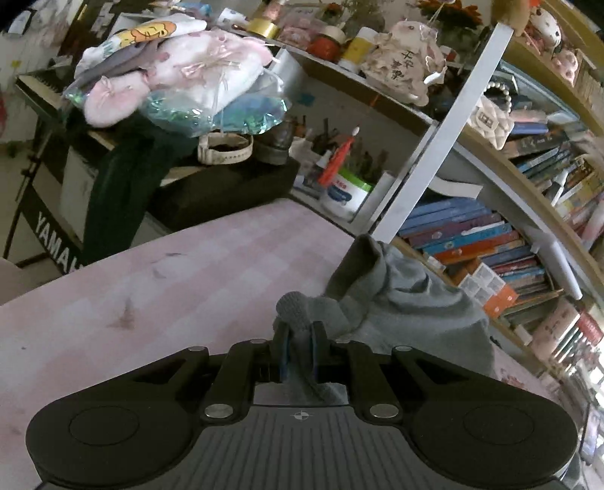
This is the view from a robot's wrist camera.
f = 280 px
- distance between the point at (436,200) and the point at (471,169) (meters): 0.21
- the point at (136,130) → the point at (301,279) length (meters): 0.28
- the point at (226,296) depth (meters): 0.22
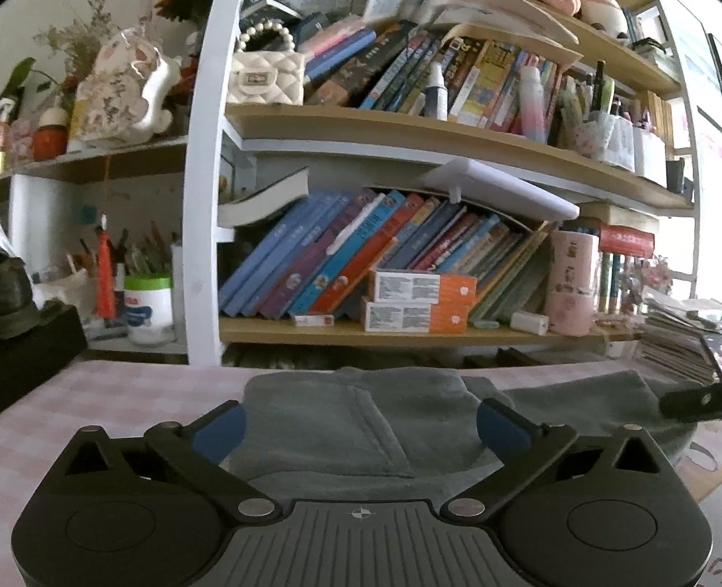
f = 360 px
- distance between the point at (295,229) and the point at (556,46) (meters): 0.56
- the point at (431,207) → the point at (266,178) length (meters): 0.34
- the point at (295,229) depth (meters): 0.50
